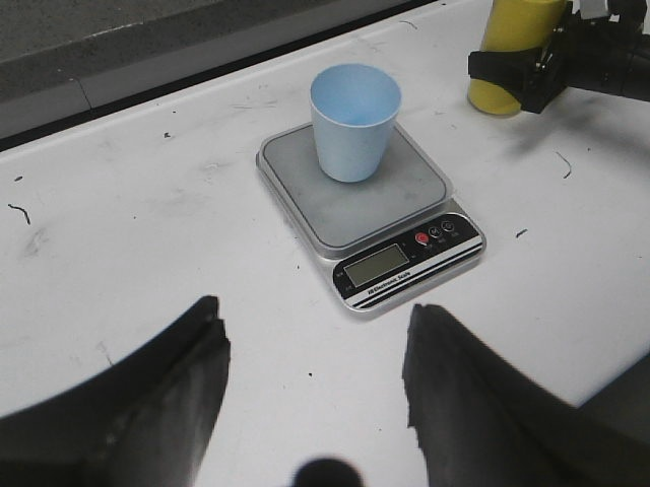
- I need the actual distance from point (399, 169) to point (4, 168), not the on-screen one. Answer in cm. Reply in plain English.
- It's about 39.0cm.
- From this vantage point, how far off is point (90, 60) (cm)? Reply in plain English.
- 48.9cm from the camera.
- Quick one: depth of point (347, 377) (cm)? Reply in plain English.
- It's 38.6cm away.
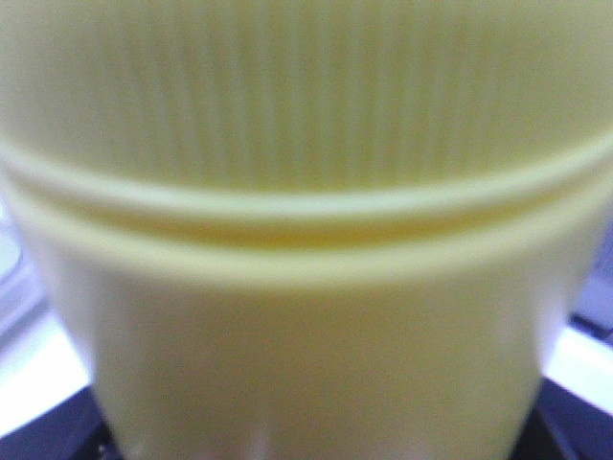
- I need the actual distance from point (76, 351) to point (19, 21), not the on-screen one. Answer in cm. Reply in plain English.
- It's about 22.5cm.
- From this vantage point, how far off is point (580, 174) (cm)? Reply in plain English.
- 37.2cm from the camera.
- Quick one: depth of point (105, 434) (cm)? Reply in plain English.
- It's 9.0cm away.
